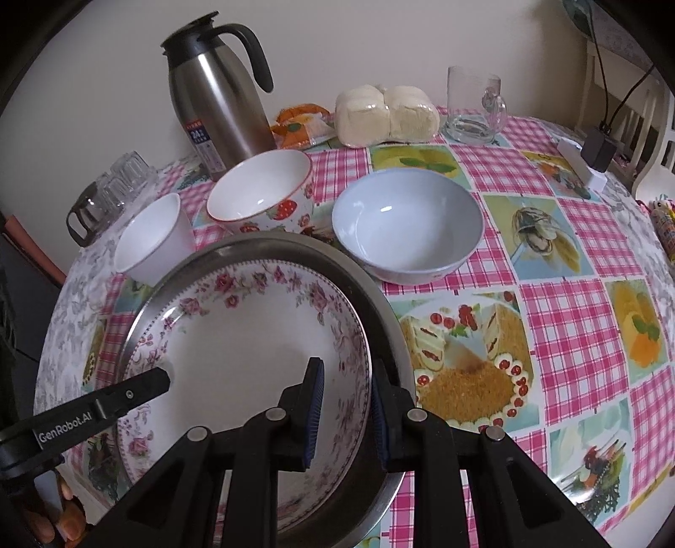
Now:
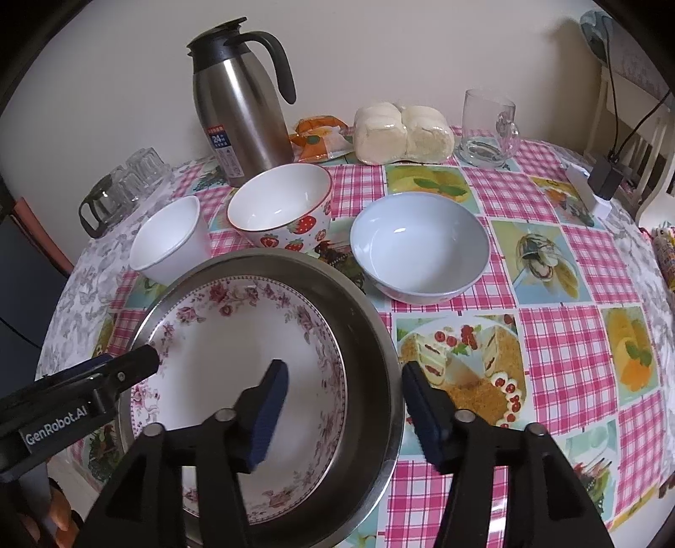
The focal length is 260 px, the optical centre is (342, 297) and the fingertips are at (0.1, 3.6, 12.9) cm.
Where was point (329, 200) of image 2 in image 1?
[310, 183]
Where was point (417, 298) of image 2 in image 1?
[410, 277]
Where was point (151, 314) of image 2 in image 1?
[141, 315]
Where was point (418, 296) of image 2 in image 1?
[411, 274]
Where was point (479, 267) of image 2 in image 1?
[473, 241]
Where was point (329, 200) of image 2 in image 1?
[309, 183]
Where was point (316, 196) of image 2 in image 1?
[295, 180]
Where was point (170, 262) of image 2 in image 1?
[154, 261]
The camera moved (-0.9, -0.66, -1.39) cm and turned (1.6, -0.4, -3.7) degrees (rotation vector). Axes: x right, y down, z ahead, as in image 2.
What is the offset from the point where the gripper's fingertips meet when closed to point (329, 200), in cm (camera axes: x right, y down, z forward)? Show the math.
Match in image 1: (310, 183)
Lens distortion: too large to triangulate
Depth by eye: about 23.2 cm
Right of the camera: about -1.1 cm
Down from the camera: about -9.1 cm
Offset = (right, down, depth) - fingertips = (-1.1, -9.1, 23.2) - (0.1, 3.6, 12.9) = (-1.2, -12.7, 10.3) cm
Is that point where the fingertips would close? no
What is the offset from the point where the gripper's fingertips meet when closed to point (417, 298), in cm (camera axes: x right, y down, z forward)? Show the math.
Match in image 1: (410, 277)
Lens distortion: too large to triangulate
Depth by eye: about 17.0 cm
Right of the camera: about 5.1 cm
Down from the camera: about 0.1 cm
Offset = (right, down, depth) - fingertips = (5.1, 0.1, 17.0) - (0.1, 3.6, 12.9) = (5.0, -3.5, 4.1) cm
Is that point where the fingertips would close? no
